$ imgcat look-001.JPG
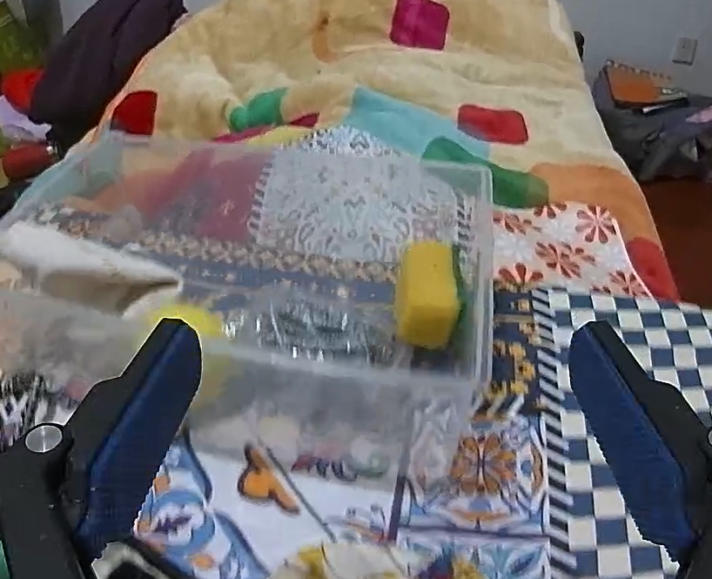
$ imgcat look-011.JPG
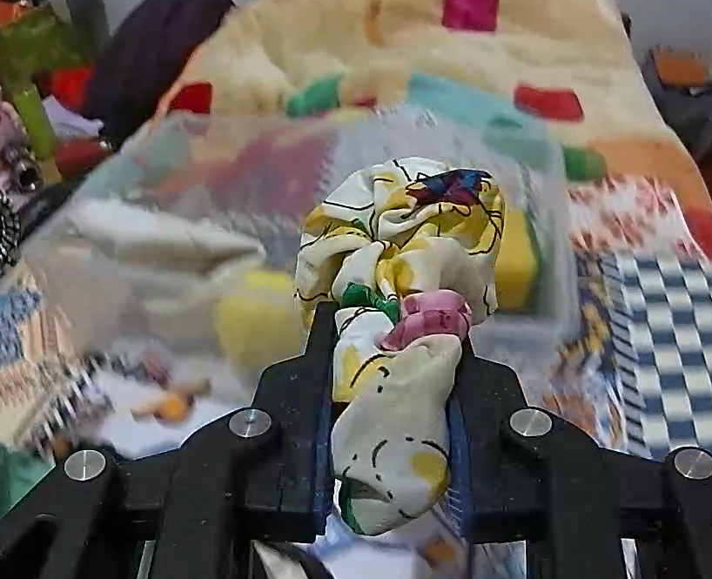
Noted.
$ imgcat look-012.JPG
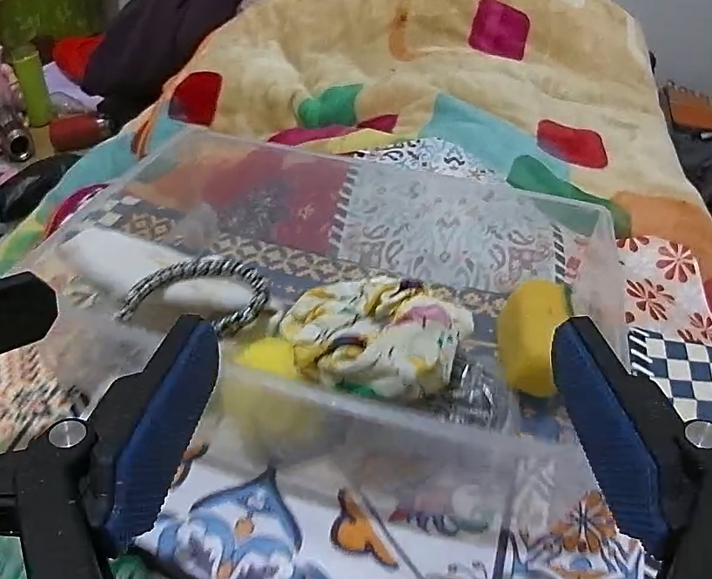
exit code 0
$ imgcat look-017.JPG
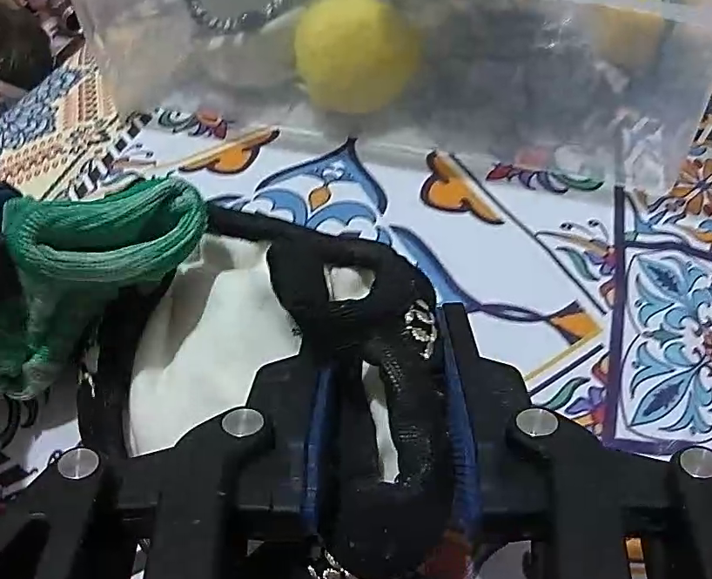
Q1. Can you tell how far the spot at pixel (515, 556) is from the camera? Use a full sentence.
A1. From the viewpoint of this photo, the spot at pixel (515, 556) is 11.2 centimetres away.

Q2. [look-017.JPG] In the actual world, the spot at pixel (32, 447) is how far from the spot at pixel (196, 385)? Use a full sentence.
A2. Measured point to point, the spot at pixel (32, 447) and the spot at pixel (196, 385) are 6.7 centimetres apart.

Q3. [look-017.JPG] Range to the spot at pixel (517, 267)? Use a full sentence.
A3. Relative to the camera, the spot at pixel (517, 267) sits at a depth of 16.1 centimetres.

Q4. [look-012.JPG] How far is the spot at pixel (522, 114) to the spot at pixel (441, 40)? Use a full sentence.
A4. Measured point to point, the spot at pixel (522, 114) and the spot at pixel (441, 40) are 18.4 centimetres apart.

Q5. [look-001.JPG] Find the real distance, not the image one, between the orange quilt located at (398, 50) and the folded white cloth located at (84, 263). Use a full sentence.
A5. The vector from the orange quilt located at (398, 50) to the folded white cloth located at (84, 263) has a length of 59.6 centimetres.

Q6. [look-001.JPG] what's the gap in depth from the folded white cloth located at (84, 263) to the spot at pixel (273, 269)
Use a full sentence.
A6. Subtracting the depth of the folded white cloth located at (84, 263) from that of the spot at pixel (273, 269) gives 10.0 centimetres.

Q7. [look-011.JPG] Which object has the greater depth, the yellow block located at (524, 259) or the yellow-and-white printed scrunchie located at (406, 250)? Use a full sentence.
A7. As for the yellow block located at (524, 259) and the yellow-and-white printed scrunchie located at (406, 250), the farther away is the yellow block.

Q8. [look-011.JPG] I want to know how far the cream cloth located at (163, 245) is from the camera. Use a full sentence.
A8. The camera's distance to the cream cloth located at (163, 245) comes out to 25.8 centimetres.

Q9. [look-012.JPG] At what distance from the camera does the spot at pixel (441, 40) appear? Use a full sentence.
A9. The distance from the camera to the spot at pixel (441, 40) is 69.6 centimetres.

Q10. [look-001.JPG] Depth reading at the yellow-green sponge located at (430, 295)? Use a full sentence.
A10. The yellow-green sponge located at (430, 295) appears at a camera distance of 25.8 centimetres.

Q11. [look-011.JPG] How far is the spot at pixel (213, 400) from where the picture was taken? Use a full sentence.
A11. The spot at pixel (213, 400) appears at a camera distance of 26.0 centimetres.

